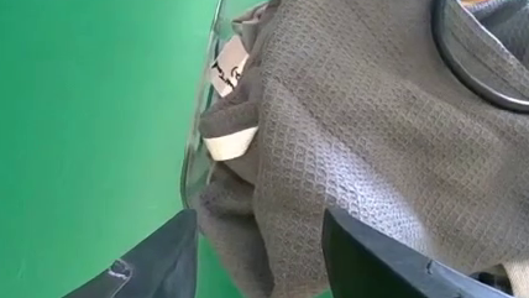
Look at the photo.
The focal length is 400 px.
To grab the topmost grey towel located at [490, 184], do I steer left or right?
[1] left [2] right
[2] right
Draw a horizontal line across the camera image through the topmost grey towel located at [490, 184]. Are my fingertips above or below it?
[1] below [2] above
[1] below
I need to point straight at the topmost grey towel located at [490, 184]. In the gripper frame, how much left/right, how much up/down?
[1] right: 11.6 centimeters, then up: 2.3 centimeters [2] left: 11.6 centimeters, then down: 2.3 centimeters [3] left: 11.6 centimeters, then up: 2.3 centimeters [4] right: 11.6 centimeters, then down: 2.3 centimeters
[4] right: 11.6 centimeters, then down: 2.3 centimeters
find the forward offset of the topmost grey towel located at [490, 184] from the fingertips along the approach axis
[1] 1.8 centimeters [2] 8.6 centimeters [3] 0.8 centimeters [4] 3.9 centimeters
[2] 8.6 centimeters
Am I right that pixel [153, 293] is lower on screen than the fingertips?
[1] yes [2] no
[1] yes
